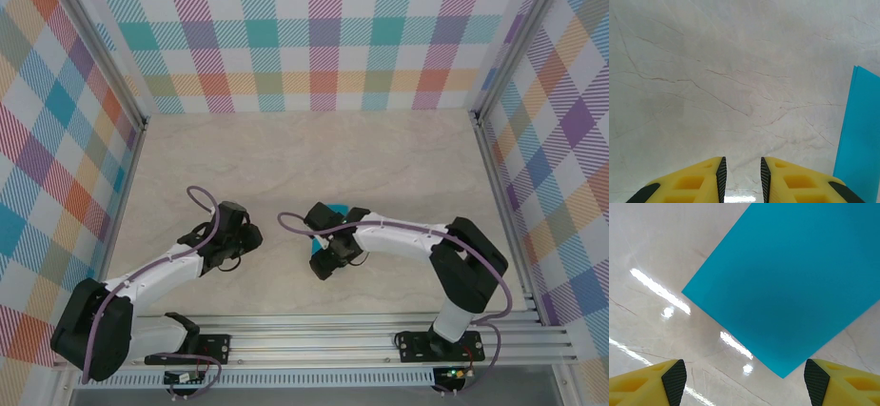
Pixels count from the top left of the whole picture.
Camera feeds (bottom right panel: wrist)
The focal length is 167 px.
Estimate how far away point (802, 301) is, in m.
0.106
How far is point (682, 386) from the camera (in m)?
0.089
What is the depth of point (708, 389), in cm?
13.2
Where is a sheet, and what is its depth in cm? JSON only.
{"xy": [791, 283], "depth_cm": 10.4}
